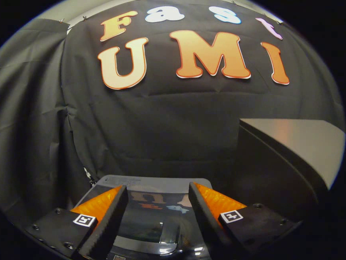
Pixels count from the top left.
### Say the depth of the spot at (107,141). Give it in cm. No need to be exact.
About 78 centimetres.

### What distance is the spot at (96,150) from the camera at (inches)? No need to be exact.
About 31 inches from the camera.

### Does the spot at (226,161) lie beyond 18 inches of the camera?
yes

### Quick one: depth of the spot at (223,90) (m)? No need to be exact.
Somewhere near 0.56 metres.

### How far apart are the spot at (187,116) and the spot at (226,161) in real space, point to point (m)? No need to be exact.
Around 0.36 metres, point to point.

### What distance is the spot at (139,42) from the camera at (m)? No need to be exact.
The spot at (139,42) sits about 0.53 metres away.

